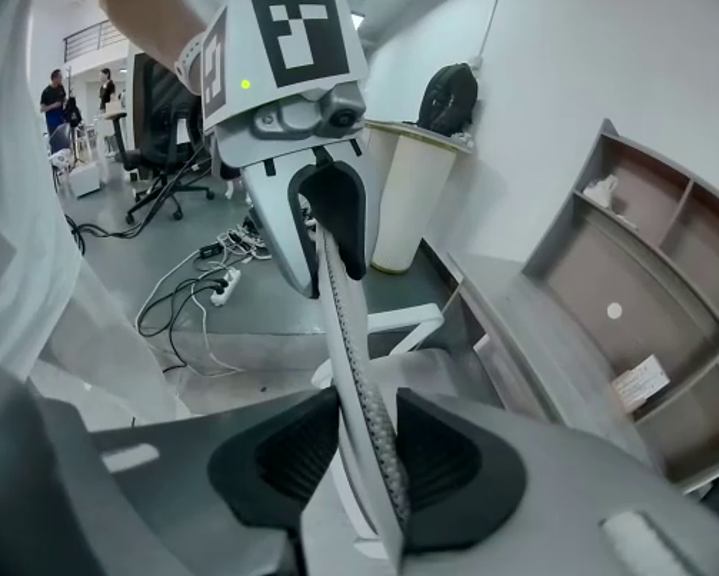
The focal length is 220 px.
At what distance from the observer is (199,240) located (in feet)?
3.56

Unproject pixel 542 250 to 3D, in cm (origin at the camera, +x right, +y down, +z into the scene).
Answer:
(65.5, -13.2, 62.5)

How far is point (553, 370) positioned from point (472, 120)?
1369mm

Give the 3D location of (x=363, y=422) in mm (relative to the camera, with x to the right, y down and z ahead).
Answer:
(2, 64, 93)

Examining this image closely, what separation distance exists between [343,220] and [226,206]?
5.574ft

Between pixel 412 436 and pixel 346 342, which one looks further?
pixel 346 342

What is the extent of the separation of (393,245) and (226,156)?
3.628ft

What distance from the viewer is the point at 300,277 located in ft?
0.45

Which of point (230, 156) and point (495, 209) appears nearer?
point (230, 156)

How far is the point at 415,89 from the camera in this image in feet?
5.20

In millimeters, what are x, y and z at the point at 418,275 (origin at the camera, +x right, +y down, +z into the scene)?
(365, -80, 1313)

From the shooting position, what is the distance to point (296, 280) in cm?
13.7

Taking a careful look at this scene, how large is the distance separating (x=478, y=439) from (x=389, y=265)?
3.936 ft

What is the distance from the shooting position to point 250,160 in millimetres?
99

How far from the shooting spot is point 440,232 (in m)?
1.36

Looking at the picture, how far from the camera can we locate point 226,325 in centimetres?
76.3

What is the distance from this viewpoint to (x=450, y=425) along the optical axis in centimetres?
6.2

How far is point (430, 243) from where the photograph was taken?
4.808 ft

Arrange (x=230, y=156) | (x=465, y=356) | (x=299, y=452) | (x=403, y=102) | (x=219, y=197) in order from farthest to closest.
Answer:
1. (x=403, y=102)
2. (x=219, y=197)
3. (x=465, y=356)
4. (x=230, y=156)
5. (x=299, y=452)

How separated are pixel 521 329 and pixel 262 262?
3.666 feet

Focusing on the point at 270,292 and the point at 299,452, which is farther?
the point at 270,292

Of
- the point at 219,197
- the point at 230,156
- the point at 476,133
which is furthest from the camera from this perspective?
the point at 219,197

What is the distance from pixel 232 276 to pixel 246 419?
39.02 inches
